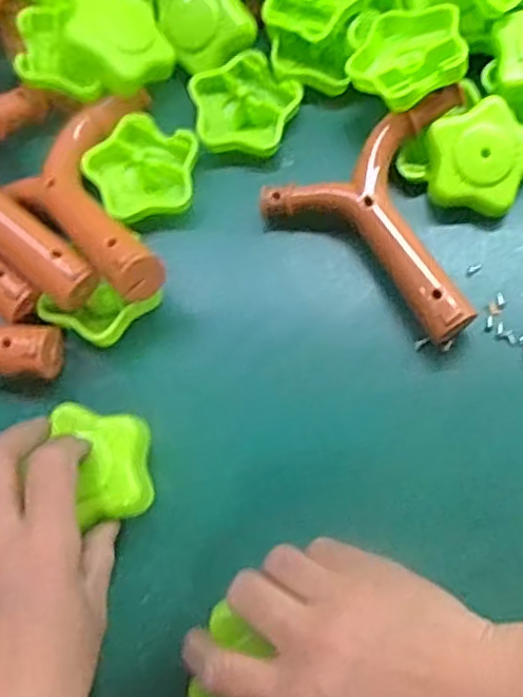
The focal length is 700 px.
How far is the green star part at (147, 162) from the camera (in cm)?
44.3
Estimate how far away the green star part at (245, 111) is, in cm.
44.6
